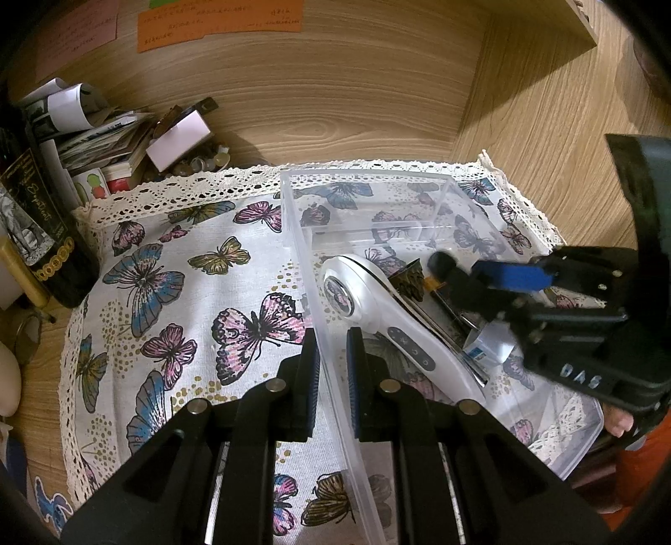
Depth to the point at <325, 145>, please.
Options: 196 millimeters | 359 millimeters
359 millimeters
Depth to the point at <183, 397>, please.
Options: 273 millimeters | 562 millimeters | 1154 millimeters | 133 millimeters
133 millimeters
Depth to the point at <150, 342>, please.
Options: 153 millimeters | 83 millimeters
153 millimeters
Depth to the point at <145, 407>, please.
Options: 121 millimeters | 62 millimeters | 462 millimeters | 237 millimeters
121 millimeters
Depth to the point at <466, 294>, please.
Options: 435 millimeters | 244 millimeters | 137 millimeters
137 millimeters
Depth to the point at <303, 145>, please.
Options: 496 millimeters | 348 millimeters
348 millimeters
